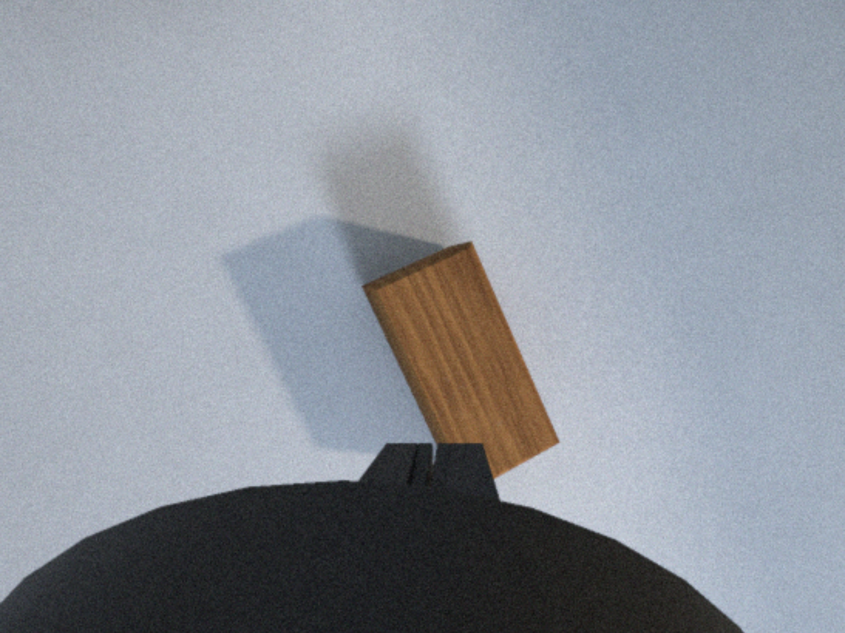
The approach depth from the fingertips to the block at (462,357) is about 6.3 cm.
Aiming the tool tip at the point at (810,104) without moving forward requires 12.6 cm to the right and 4.4 cm up.
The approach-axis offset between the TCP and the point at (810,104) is 15.7 cm.
